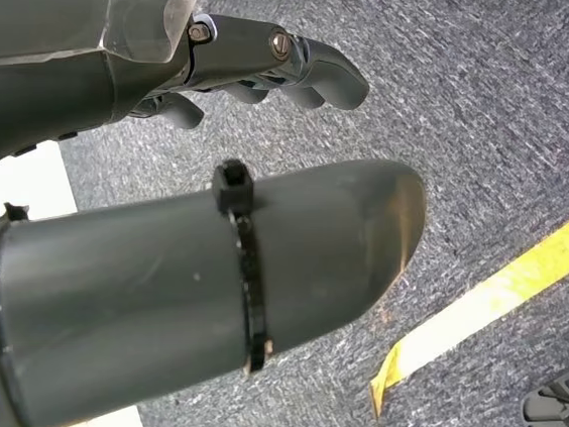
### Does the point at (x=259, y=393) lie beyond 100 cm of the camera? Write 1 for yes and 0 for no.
0

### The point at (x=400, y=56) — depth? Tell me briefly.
Estimated at 64.6 cm.

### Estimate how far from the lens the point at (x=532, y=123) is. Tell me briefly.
Looks like 53.2 cm.

